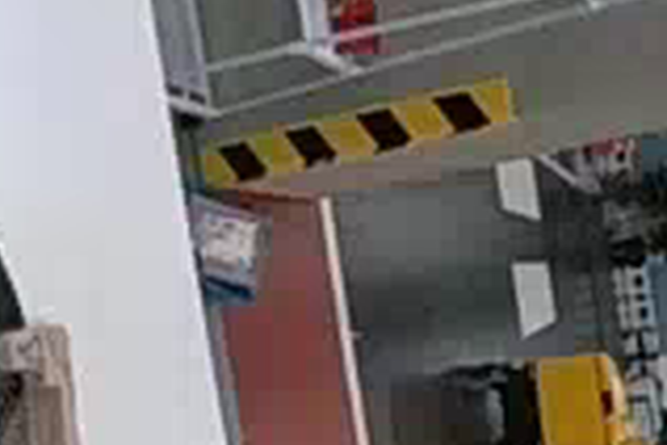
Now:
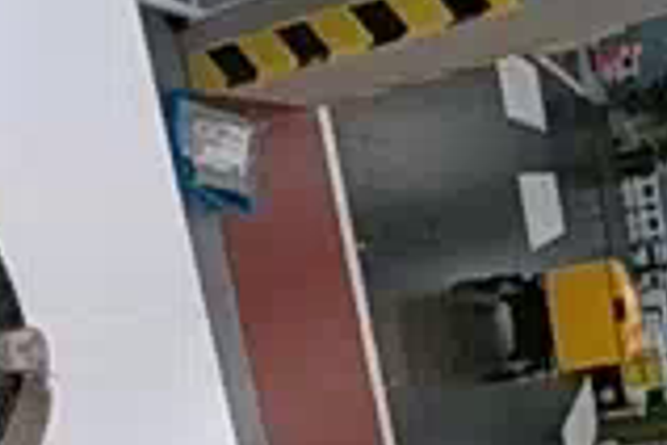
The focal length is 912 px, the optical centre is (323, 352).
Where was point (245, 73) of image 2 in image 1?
[253, 170]
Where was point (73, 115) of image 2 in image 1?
[123, 280]
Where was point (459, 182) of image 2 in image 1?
[455, 273]
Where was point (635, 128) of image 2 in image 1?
[627, 219]
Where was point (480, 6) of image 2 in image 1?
[479, 121]
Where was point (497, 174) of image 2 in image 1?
[491, 265]
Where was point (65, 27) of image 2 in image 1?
[121, 204]
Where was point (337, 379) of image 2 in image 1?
out of view
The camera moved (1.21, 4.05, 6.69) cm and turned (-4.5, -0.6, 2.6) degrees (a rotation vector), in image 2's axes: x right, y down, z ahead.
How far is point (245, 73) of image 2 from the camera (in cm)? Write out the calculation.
Match in image 1: (253, 170)
Lens distortion: small
Without the rotation = (253, 170) rotated by (4.5, 0.6, -2.6) degrees = (251, 98)
Disparity in y = 98 − 73 = 25 px
Pixels from centre = 98 − 352 = -254 px
Depth = (focal length × move down − pixels from centre × move ahead) ÷ disparity = (912 × 4.05 − (-254) × 6.69) ÷ 25 = (3693.6 − (-1699.26)) ÷ 25 = 5392.86 ÷ 25 = 215.7 cm
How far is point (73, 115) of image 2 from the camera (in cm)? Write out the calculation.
Match in image 1: (123, 280)
Lens distortion: small
Without the rotation = (123, 280) rotated by (4.5, 0.6, -2.6) degrees = (127, 217)
Disparity in y = 217 − 115 = 102 px
Pixels from centre = 217 − 352 = -135 px
Depth = (focal length × move down − pixels from centre × move ahead) ÷ disparity = (912 × 4.05 − (-135) × 6.69) ÷ 102 = (3693.6 − (-903.15)) ÷ 102 = 4596.75 ÷ 102 = 45.1 cm
